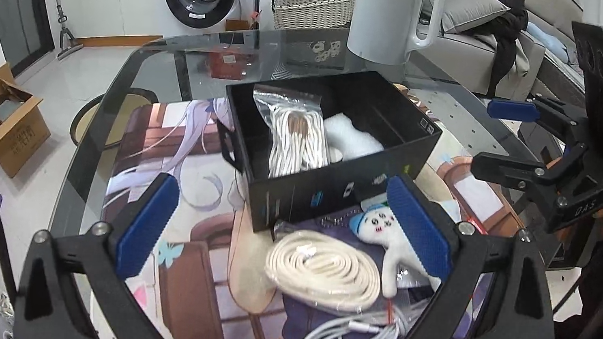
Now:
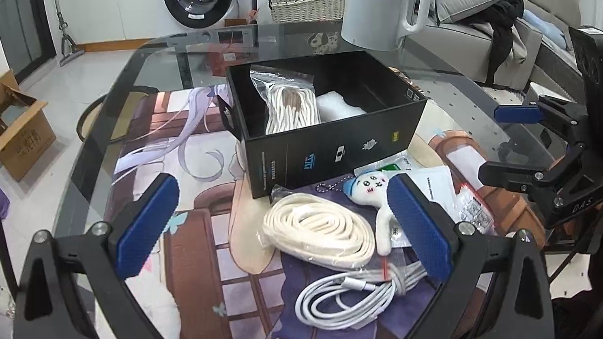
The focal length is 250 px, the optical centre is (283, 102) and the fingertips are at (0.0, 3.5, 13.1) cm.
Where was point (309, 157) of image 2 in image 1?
[316, 195]
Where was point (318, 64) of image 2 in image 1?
[325, 83]
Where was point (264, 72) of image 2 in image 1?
[269, 93]
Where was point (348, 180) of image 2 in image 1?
[355, 216]
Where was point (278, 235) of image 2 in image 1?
[281, 279]
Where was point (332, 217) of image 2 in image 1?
[337, 258]
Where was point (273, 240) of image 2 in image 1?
[276, 283]
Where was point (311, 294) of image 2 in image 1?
[314, 337]
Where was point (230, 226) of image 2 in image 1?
[229, 261]
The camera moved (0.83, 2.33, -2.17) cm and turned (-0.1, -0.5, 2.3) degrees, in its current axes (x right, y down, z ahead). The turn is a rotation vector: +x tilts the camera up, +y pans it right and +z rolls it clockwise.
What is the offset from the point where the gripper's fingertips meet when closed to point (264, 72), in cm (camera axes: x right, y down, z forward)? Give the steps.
Match in image 1: (269, 93)
Lens distortion: small
With the camera's turn undone = (269, 93) rotated by (0.1, 0.5, -2.3) degrees = (271, 93)
Disparity in y = 93 - 72 = 21 px
Pixels from centre = 93 - 102 = -9 px
Depth = (focal length · move down - pixels from centre · move ahead) / disparity = (250 · 2.33 - (-9) · (-2.17)) / 21 = (582.5 - 19.53) / 21 = 562.97 / 21 = 26.8 cm
Right of the camera = (x - centre x) · depth / focal length = (264 - 283) · 26.8 / 250 = -2.0 cm
Down from the camera = (y - centre y) · depth / focal length = (72 - 102) · 26.8 / 250 = -3.2 cm
From the fingertips = (right, down, depth) - fingertips = (-2.0, -3.2, 26.8) - (0.0, 3.5, 13.1) = (-2.0, -6.7, 13.7) cm
Between the fingers? no
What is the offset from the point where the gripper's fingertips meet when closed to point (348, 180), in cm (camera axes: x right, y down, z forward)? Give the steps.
Match in image 1: (355, 216)
Lens distortion: too large to triangulate
Depth by eye ≈ 21.2 cm
Right of the camera ≈ 5.9 cm
Down from the camera ≈ 7.0 cm
From the fingertips = (right, down, depth) - fingertips = (5.9, 7.0, 21.2) - (0.0, 3.5, 13.1) = (5.9, 3.5, 8.1) cm
Between the fingers? no
